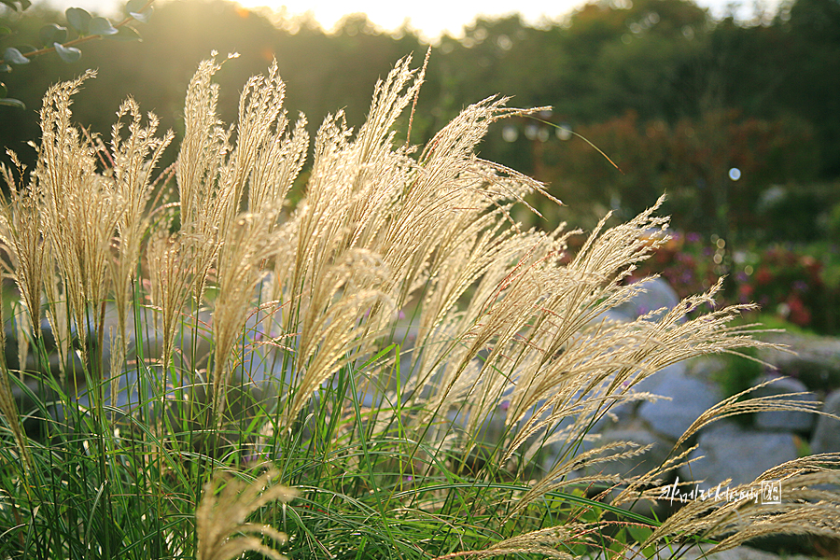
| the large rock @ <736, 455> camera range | 2677 millimetres |
